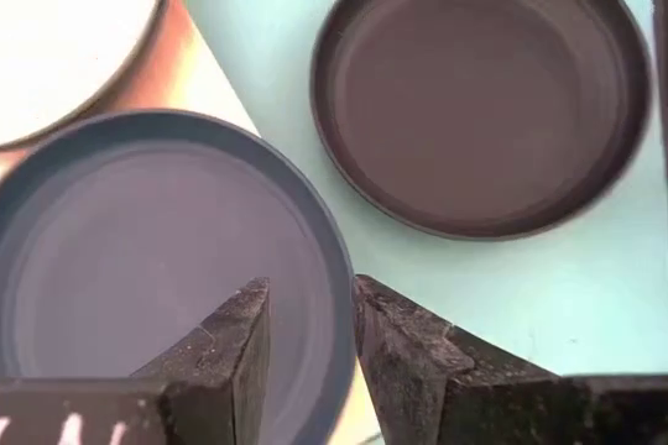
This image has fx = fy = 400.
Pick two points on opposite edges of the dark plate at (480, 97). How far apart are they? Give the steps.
Real span ≈ 18.7 cm
Opposite edges: (316, 119), (645, 119)
Apparent span = 645 - 316 = 329 px
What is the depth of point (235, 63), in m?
0.273
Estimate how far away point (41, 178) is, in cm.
19.8
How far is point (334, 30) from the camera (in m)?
0.251
